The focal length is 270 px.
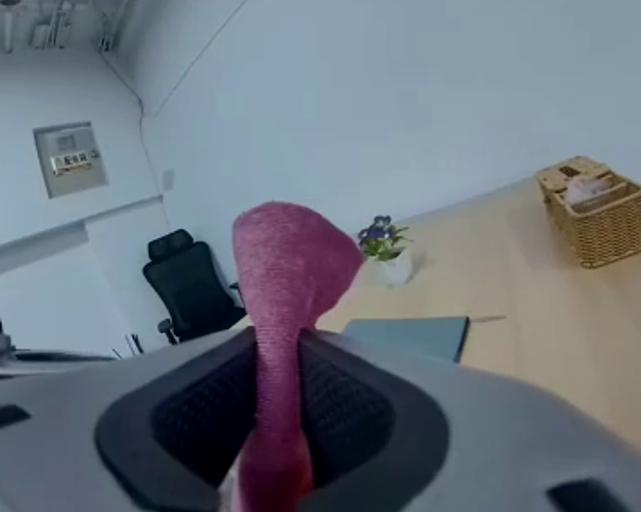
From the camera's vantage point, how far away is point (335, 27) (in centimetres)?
94.4

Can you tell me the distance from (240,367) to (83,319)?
2.218 meters

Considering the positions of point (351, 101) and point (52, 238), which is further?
point (52, 238)

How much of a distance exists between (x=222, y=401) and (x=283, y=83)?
146.2 cm

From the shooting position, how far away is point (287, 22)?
1020 mm

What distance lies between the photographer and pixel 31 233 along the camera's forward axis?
3.951 feet

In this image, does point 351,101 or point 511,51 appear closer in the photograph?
point 511,51

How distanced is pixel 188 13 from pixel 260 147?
3.817 ft

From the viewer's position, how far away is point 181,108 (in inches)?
64.80

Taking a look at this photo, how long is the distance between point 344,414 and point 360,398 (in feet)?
0.037

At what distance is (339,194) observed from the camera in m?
1.328

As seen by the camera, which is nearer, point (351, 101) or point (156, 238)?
point (351, 101)

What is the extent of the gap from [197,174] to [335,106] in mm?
1234

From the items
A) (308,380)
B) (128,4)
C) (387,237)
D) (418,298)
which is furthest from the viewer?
(128,4)

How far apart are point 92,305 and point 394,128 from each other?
224.6cm

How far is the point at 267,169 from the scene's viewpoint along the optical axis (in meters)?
1.493

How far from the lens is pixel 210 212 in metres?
1.928

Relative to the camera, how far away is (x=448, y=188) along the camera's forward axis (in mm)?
1060

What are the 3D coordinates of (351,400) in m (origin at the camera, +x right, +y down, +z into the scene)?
(0.010, 0.042, 0.077)

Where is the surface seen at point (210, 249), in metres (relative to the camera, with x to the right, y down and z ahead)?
(-0.890, -0.029, 2.090)

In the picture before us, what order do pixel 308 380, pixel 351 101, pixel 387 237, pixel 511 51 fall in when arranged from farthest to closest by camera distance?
pixel 351 101
pixel 511 51
pixel 387 237
pixel 308 380

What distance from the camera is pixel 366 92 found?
1038 millimetres

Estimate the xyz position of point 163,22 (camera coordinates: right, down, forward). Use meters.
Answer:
(-1.169, -1.757, 1.343)
